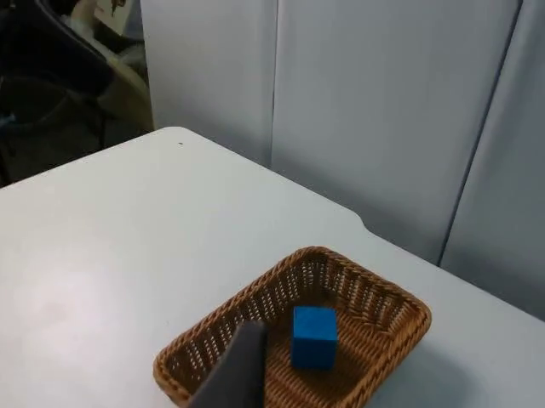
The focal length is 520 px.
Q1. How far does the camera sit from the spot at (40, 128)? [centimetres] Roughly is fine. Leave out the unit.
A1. 273

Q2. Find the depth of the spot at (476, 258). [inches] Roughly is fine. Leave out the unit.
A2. 33

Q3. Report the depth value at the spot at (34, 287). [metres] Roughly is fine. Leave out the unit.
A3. 0.72

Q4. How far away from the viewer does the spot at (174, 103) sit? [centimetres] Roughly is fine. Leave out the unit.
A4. 125

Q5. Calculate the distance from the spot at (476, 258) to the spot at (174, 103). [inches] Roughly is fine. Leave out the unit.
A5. 30

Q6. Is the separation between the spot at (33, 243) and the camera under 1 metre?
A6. Yes

